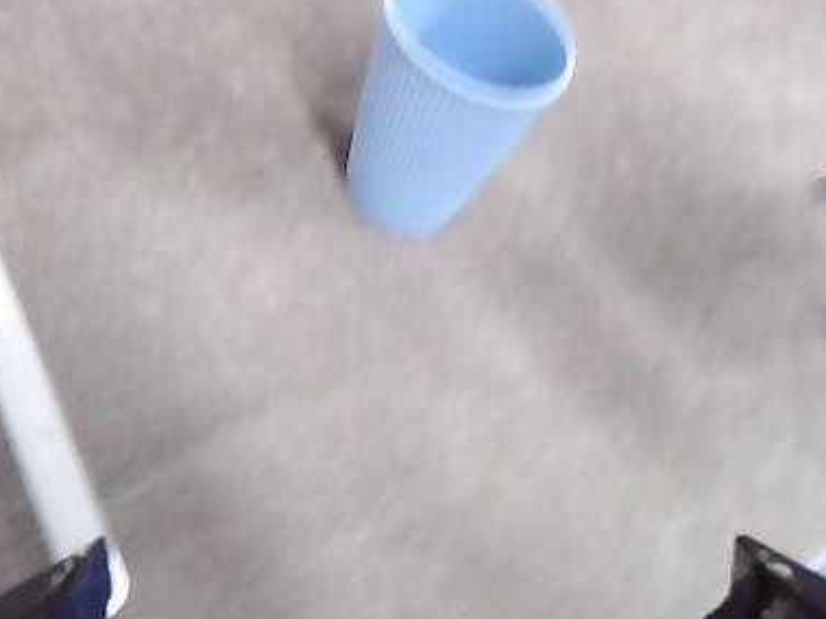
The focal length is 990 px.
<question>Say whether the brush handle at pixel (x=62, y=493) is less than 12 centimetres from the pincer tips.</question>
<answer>No.</answer>
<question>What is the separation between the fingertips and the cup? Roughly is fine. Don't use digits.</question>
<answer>Thirty-six centimetres.</answer>
